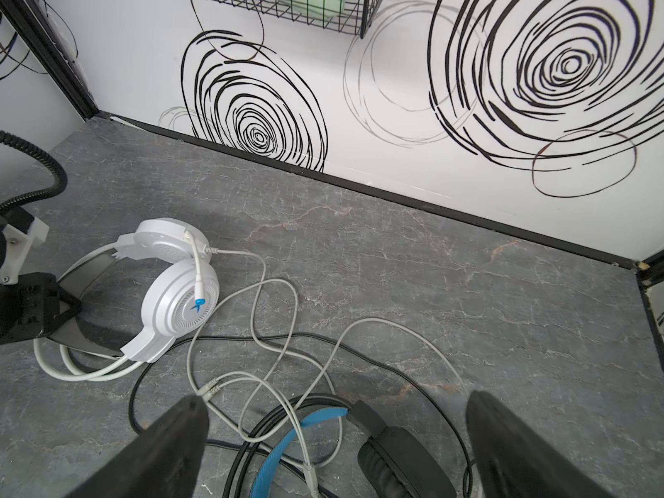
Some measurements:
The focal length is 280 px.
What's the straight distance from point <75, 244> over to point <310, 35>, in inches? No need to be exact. 19
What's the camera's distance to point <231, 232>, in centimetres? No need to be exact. 48
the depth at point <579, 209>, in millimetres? 456
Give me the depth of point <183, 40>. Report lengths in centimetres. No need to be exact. 48
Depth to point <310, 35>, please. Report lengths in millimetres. 409
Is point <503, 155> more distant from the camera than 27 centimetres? yes
